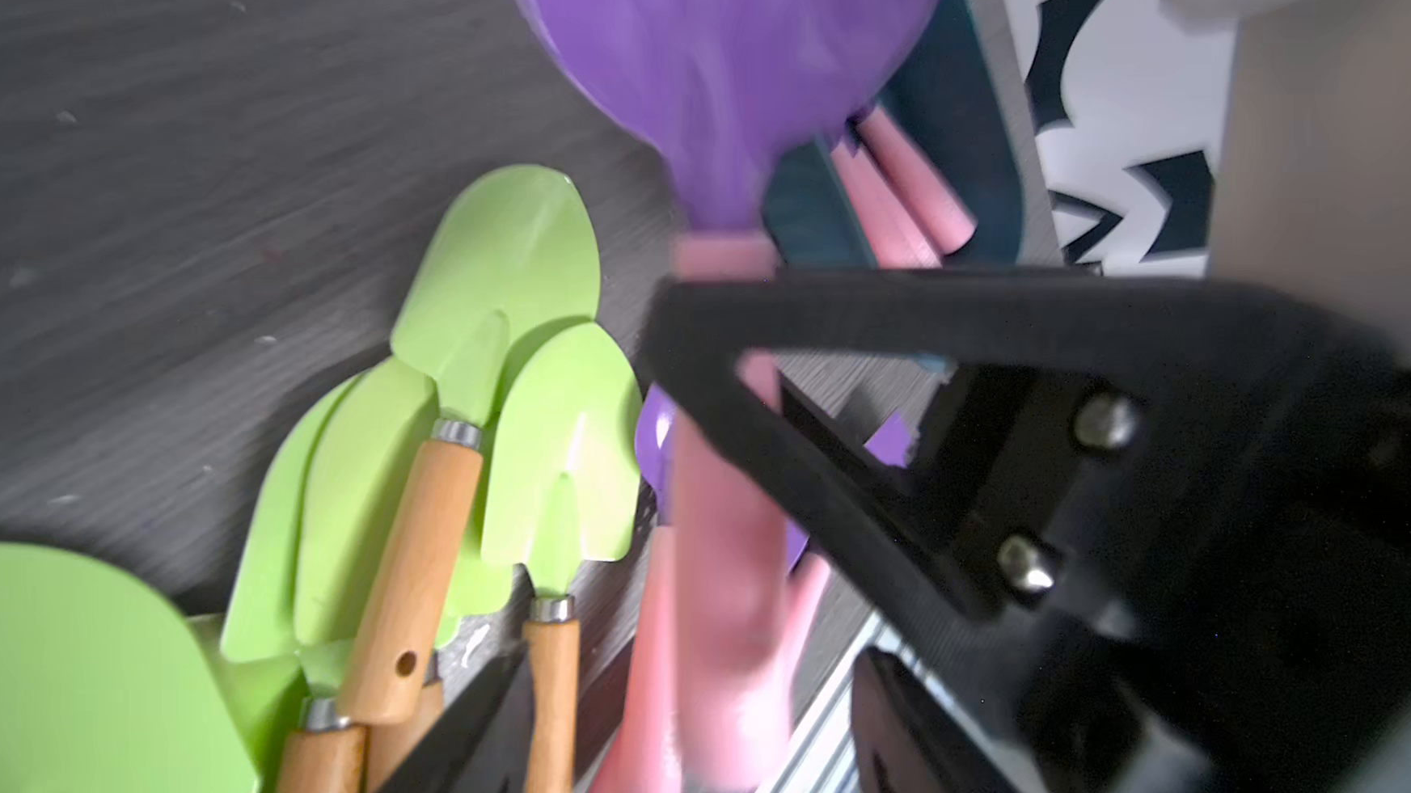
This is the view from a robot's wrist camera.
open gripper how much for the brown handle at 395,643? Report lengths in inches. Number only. 0.8
